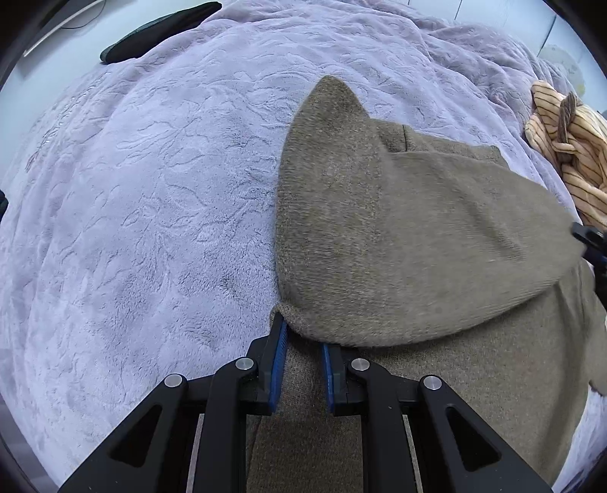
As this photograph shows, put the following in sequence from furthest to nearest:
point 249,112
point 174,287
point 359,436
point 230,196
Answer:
point 249,112
point 230,196
point 174,287
point 359,436

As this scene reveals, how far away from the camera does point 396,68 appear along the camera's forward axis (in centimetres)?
21.3

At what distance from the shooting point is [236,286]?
12.2 cm

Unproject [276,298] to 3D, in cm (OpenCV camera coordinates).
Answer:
(-1.5, 2.1, 12.2)

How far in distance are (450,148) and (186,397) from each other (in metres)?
0.246

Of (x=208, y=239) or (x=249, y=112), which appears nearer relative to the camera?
(x=208, y=239)

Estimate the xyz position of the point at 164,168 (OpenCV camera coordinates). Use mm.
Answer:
(-104, -66, 142)

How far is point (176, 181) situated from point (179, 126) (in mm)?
63

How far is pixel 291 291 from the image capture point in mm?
112

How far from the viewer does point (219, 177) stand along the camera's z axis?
0.142m

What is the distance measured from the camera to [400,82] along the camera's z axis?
0.654 feet

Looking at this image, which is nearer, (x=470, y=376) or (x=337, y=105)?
(x=470, y=376)

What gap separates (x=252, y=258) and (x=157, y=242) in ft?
0.210

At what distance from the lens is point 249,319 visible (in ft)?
0.384

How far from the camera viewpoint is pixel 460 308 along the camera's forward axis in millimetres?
107

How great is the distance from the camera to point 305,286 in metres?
0.112

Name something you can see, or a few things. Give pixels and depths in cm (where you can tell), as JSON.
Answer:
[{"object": "crumpled orange striped garment", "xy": [569, 159]}, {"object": "brown knitted sweater", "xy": [398, 227], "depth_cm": 13.0}, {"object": "lilac fleece blanket", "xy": [151, 189], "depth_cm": 13.6}]

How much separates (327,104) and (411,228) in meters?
0.097
